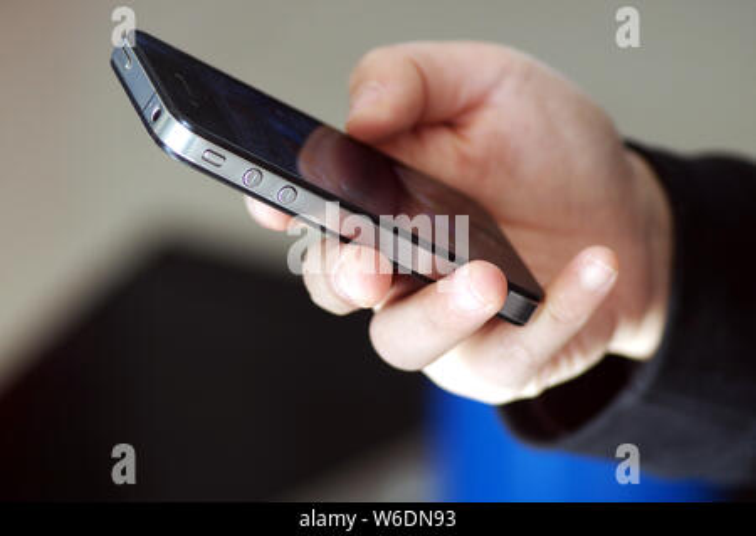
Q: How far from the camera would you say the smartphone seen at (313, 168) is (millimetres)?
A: Somewhere near 261 mm.
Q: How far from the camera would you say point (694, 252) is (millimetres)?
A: Somewhere near 344 mm.
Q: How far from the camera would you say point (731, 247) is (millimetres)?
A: Somewhere near 347 mm.
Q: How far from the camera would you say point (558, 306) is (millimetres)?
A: Somewhere near 271 mm.
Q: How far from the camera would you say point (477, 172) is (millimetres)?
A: Somewhere near 341 mm.
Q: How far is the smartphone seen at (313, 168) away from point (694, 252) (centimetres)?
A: Estimated: 13 cm.
